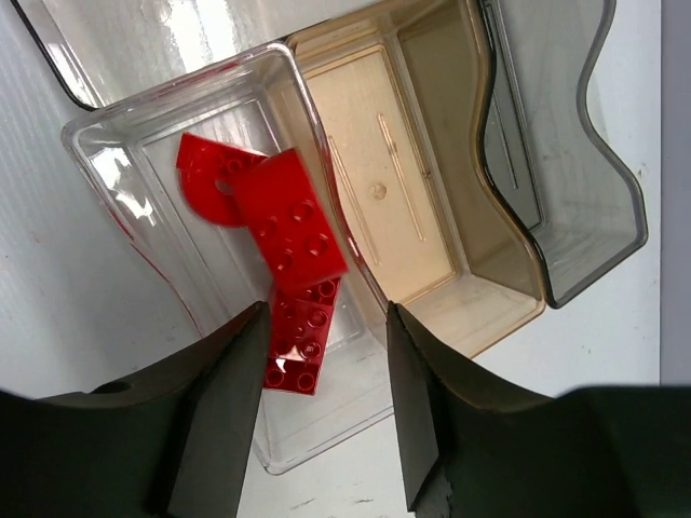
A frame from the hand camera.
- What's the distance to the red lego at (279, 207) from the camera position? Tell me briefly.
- About 6.9 inches from the camera.
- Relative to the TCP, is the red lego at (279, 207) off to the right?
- No
